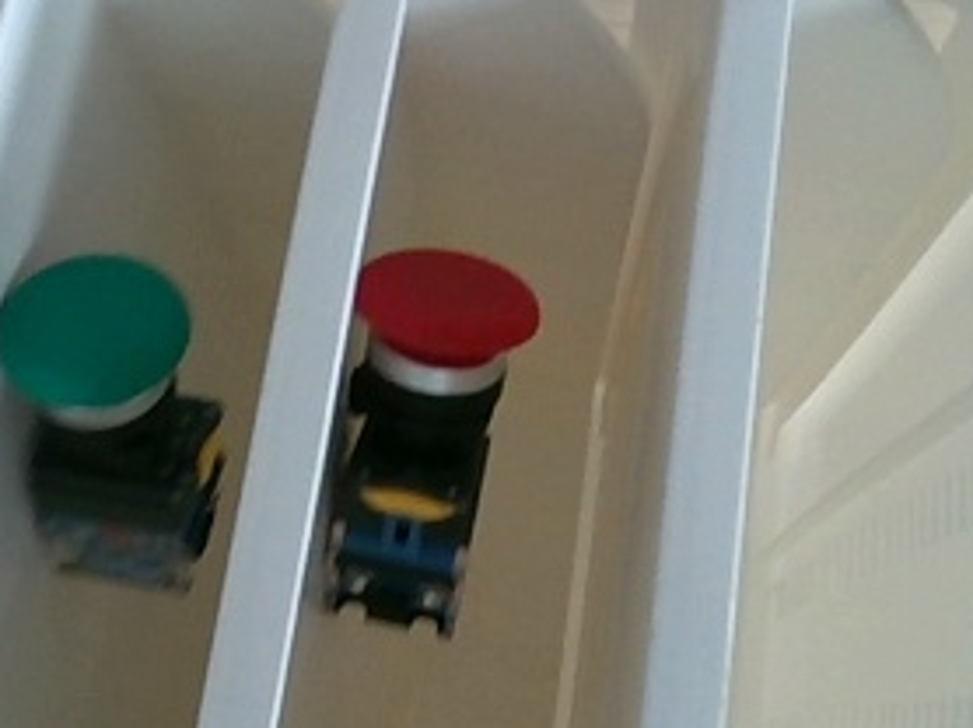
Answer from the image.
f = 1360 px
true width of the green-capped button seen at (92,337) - 3.7 cm
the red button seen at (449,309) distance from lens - 26.6 cm
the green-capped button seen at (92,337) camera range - 26.4 cm
